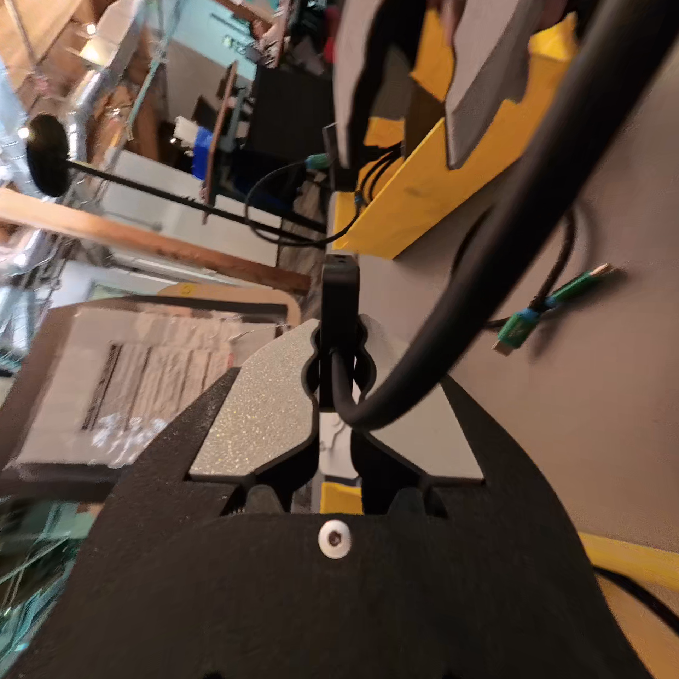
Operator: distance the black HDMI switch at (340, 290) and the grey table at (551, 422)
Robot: That's roughly 21.6 cm.
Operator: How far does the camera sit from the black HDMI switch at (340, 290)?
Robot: It's 10.0 cm away.
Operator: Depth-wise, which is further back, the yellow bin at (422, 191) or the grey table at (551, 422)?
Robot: That's the yellow bin.
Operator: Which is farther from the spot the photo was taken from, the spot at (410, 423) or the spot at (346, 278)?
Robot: The spot at (346, 278) lies farther out.
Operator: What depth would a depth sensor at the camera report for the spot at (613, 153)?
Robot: Looks like 21.6 cm.
